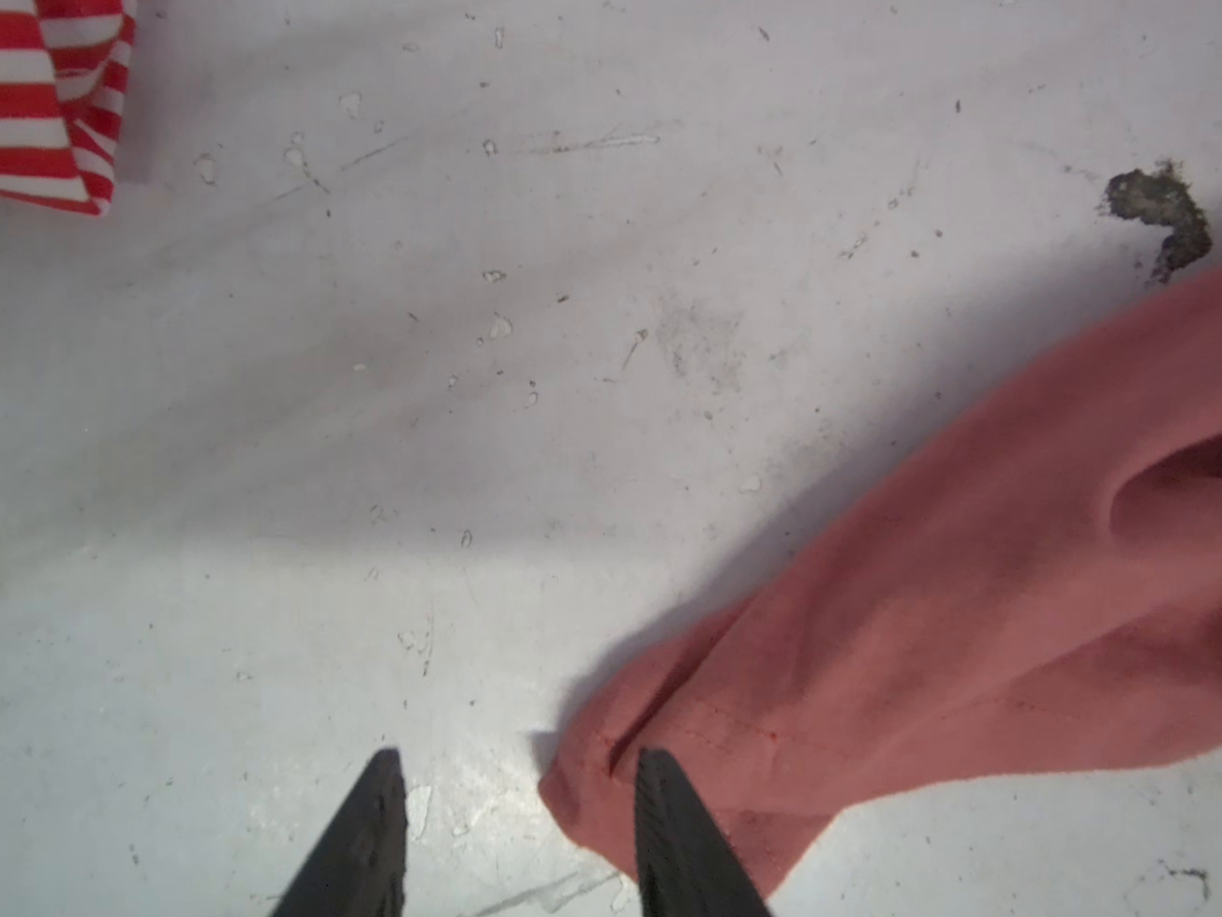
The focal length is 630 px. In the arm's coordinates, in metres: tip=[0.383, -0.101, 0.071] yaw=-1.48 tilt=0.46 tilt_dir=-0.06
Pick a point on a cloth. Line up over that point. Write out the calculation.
Cloth: at (1149, 554)
Going straight down, the gripper lands at: (506, 661)
Error right in the image ≈ 0.115 m
Error up in the image ≈ 0.029 m
Image right, in the arm's axes = (cos(yaw), sin(yaw)) = (cos(-1.48), sin(-1.48)) = (0.091, -0.996)
Image up, in the arm's axes = (-sin(yaw), cos(yaw)) = (0.996, 0.091)
Move = error right * image right + error up * image up = 0.115 * (0.091, -0.996) + 0.029 * (0.996, 0.091) = (0.039, -0.112) m
New position = tip + move = (0.383, -0.101) + (0.039, -0.112) = (0.422, -0.213) m
Length of the move = sqrt(0.039^2 + (-0.112)^2) = 0.119 m
Lined up before moving (within 0.02 m)? 0.119 >= 0.02, so no
